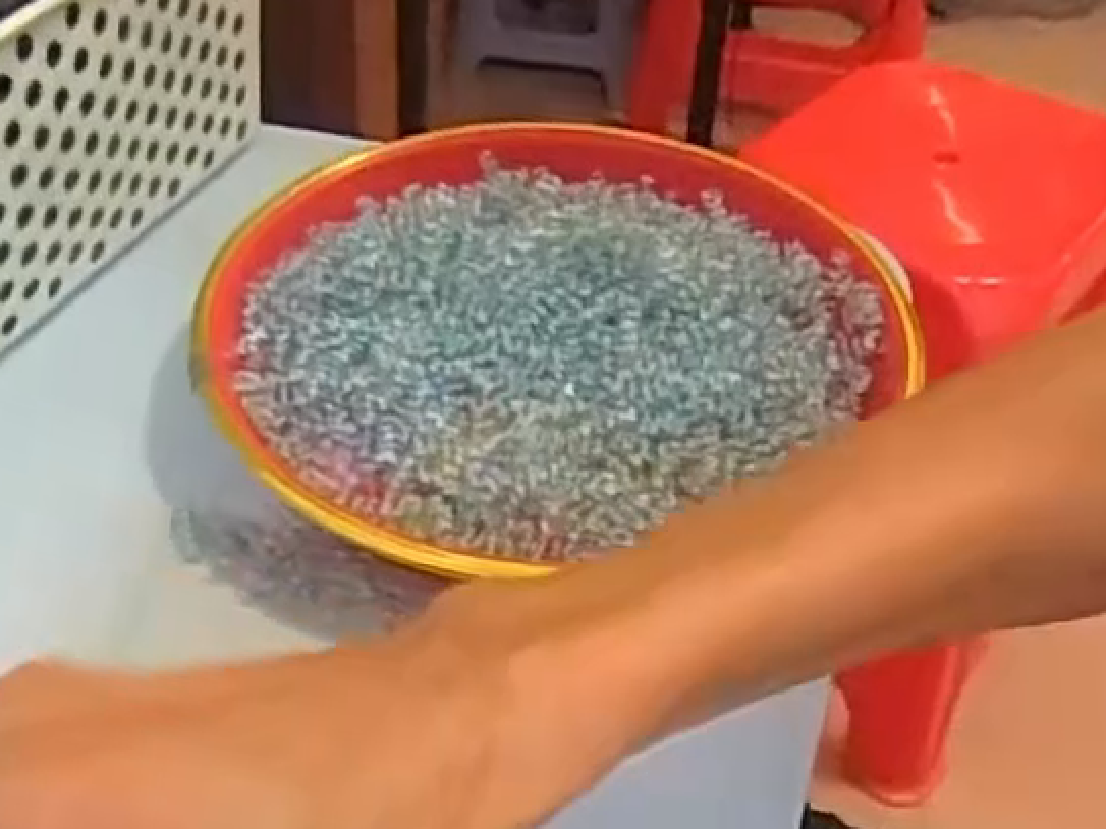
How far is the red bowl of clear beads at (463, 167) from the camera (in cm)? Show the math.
Endpoints: (192, 358), (926, 358)
Physical size ~ 22.9 cm
Size in pixels = 926 - 192 = 734 px
Focal length ~ 1370 px
Depth = focal length * physical size / size in pixels = 1370 * 22.9 / 734 = 42.7 cm
